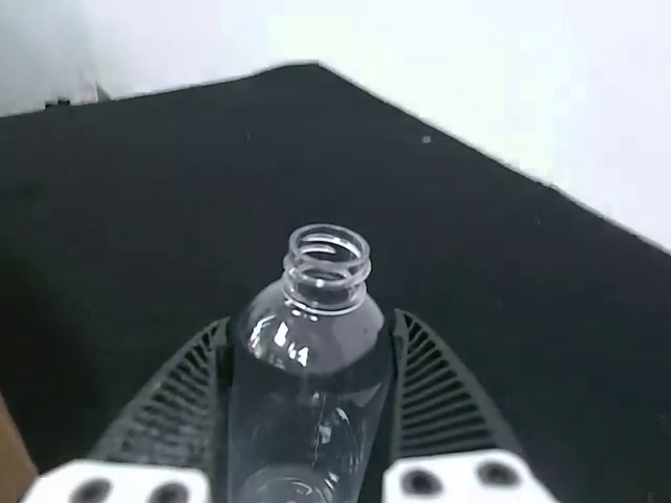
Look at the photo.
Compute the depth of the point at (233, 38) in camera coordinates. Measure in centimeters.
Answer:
About 64.0 cm.
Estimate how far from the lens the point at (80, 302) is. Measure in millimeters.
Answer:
About 226 mm.
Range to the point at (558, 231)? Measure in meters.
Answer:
About 0.314 m.
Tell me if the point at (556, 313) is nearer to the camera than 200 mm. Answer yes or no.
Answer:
No.
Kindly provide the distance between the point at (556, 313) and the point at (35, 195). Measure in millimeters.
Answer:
About 302 mm.
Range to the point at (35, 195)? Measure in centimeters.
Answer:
About 27.9 cm.
